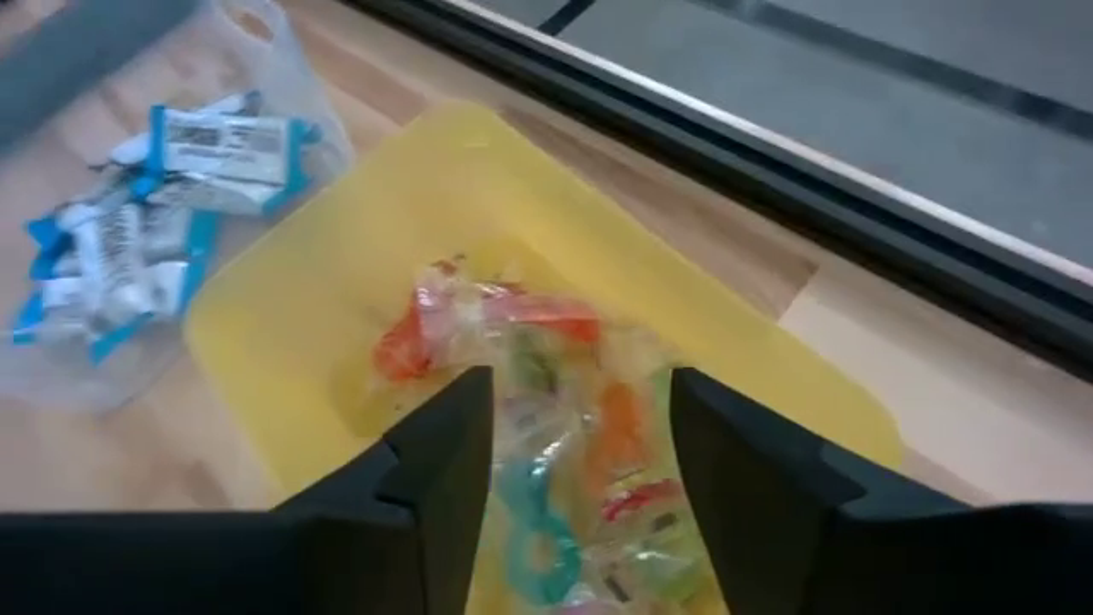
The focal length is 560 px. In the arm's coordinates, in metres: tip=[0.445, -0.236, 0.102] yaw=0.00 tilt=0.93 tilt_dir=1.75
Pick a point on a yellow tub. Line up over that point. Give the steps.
Yellow tub: pixel (342, 272)
Where the gripper would land: (630, 484)
Gap right in the image ≈ -0.103 m
Gap up in the image ≈ 0.082 m
Image right, in the arm's axes = (cos(yaw), sin(yaw)) = (cos(0.00), sin(0.00)) = (1.000, 0.000)
Image up, in the arm's axes = (-sin(yaw), cos(yaw)) = (0.000, 1.000)
Move = gap right × image right + gap up × image up = -0.103 × (1.000, 0.000) + 0.082 × (0.000, 1.000) = (-0.103, 0.082) m
Target = tip + move = (0.445, -0.236) + (-0.103, 0.082) = (0.342, -0.154) m
Length of the move = √((-0.103)² + 0.082²) = 0.132 m
Lined up to begin with (within 0.02 m)? 0.132 ≥ 0.02, so no
